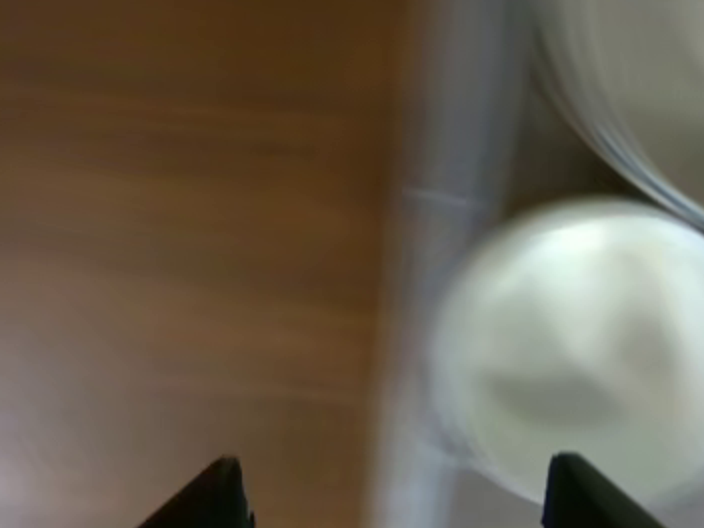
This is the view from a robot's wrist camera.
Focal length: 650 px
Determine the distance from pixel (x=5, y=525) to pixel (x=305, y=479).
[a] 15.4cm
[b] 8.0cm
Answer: [a] 15.4cm
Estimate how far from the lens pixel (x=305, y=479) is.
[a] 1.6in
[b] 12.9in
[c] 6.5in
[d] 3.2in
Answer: [b] 12.9in
